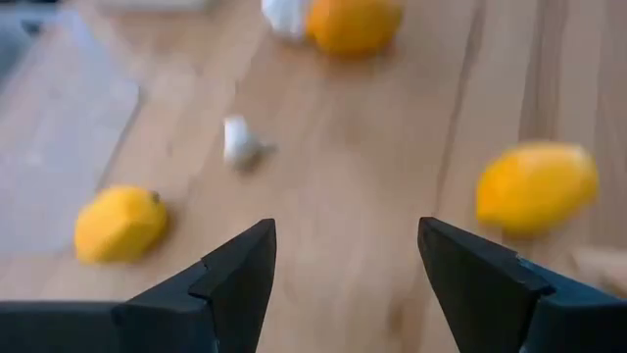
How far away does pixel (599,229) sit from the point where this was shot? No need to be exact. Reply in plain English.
20 centimetres.
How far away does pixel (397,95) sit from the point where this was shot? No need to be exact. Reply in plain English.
26 centimetres.
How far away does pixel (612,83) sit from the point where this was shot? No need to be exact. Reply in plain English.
23 centimetres.
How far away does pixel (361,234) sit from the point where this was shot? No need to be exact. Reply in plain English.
23 centimetres.
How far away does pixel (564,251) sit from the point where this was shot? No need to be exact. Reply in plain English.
20 centimetres.
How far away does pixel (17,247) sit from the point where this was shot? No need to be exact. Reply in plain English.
28 centimetres.
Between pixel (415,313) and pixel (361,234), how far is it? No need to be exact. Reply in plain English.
6 centimetres
